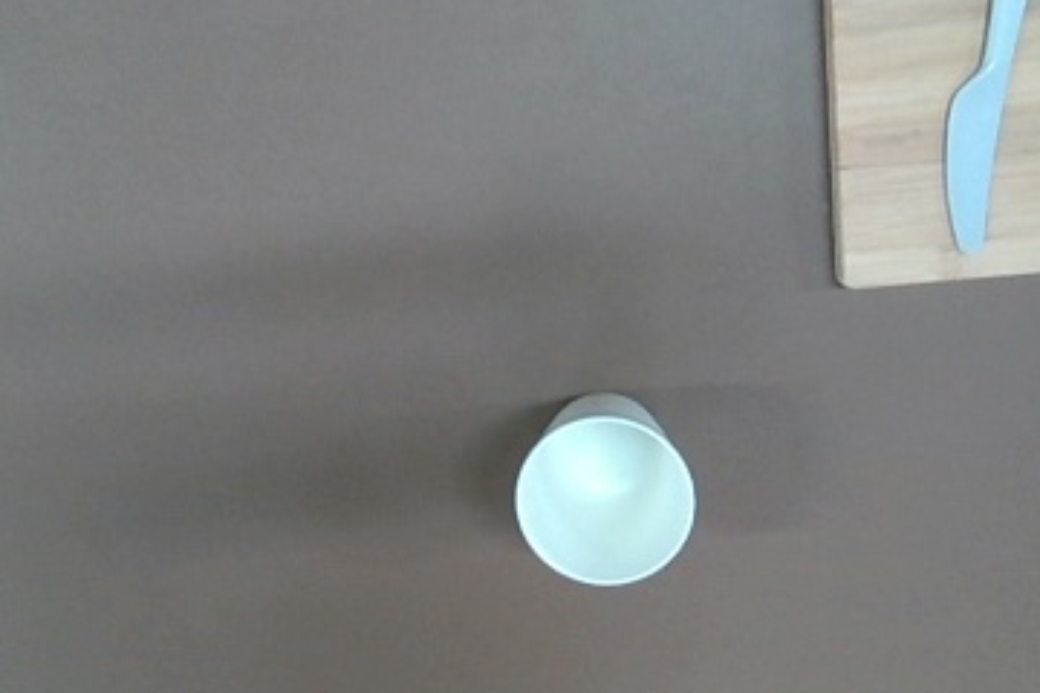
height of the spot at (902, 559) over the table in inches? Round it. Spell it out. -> zero inches
